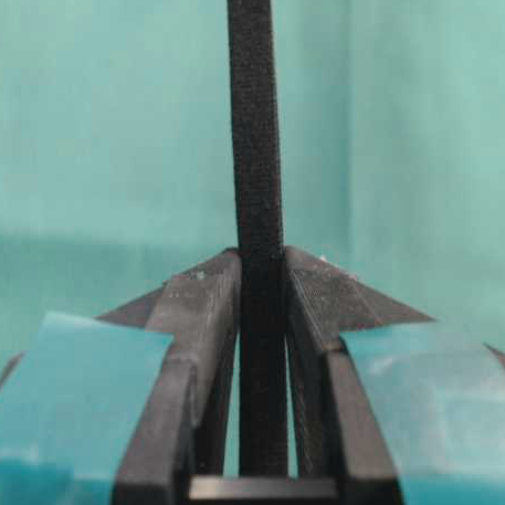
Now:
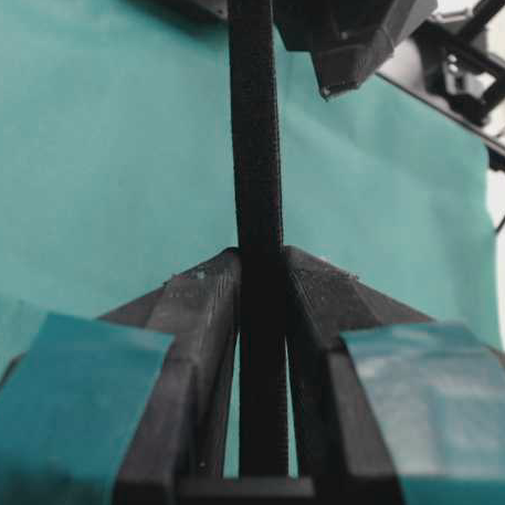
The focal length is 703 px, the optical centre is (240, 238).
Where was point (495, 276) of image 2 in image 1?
out of view
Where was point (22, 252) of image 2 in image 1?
[120, 191]
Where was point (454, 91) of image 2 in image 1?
out of view
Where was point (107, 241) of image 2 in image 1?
[203, 151]
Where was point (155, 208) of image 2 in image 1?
hidden
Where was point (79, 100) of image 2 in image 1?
[136, 6]
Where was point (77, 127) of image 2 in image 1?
[142, 37]
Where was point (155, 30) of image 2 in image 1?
out of view
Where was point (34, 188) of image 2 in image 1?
[115, 119]
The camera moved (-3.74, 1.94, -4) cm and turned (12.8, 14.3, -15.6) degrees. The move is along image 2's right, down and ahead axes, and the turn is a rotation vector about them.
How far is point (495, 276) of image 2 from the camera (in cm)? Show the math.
Same point in image 1: out of view, so can't triangulate
Depth ≈ 63.7 cm
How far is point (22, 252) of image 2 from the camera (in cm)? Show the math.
Same point in image 1: (120, 191)
Lens distortion: small
With the camera's turn undone = (120, 191) rotated by (-12.8, -14.3, 15.6) degrees = (-76, 292)
Shift in x = -76 - 22 = -98 px
Pixels from centre = -76 - 240 = -316 px
Depth = (focal length × move right - pixels from centre × move ahead) / shift = (703 × (-3.74) - (-316) × (-4)) / (-98) = (-2629.22 - 1264) / (-98) = -3893.22 / (-98) = 39.7 cm
